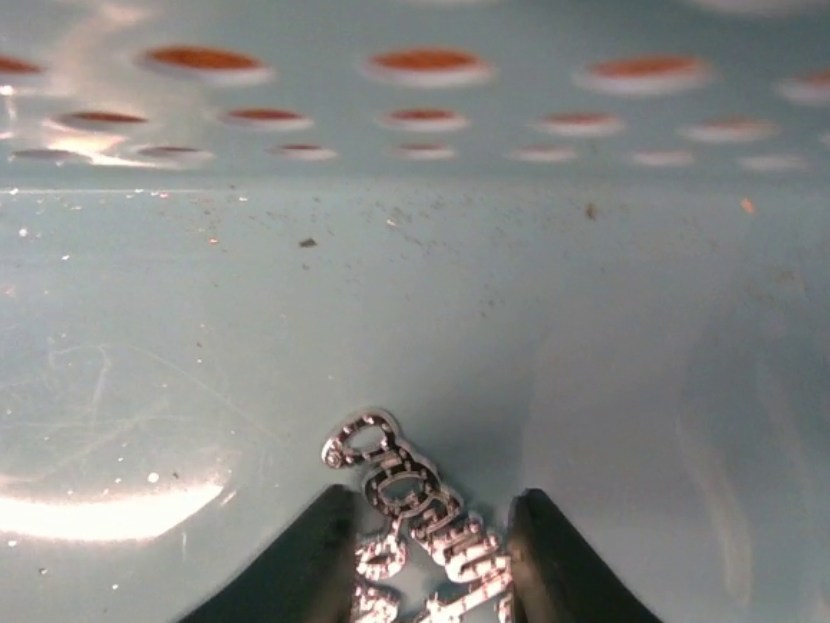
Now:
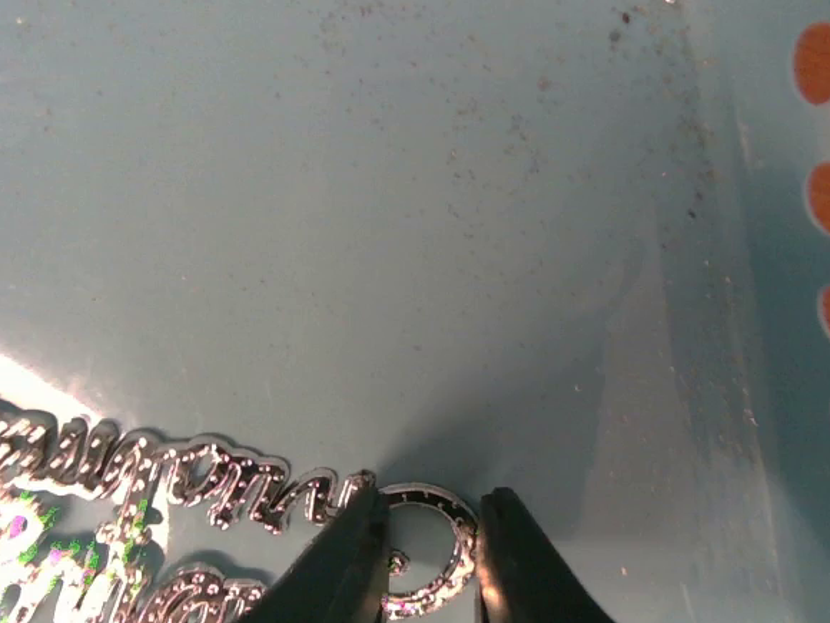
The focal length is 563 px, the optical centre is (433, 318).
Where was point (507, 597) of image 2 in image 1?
on the gripper
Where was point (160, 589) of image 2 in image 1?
out of view
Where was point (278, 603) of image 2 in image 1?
on the gripper
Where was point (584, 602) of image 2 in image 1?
on the gripper
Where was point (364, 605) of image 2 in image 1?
on the gripper
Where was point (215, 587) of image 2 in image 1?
out of view
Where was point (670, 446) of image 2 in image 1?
out of view
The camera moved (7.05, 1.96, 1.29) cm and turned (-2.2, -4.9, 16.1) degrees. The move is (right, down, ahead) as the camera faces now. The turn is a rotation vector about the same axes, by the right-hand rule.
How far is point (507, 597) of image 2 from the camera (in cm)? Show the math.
In image 1: it moves with the camera, so can't triangulate
Depth by eye ≈ 7.2 cm
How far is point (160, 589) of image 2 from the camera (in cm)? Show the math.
In image 1: out of view, so can't triangulate
Depth by eye ≈ 9.9 cm
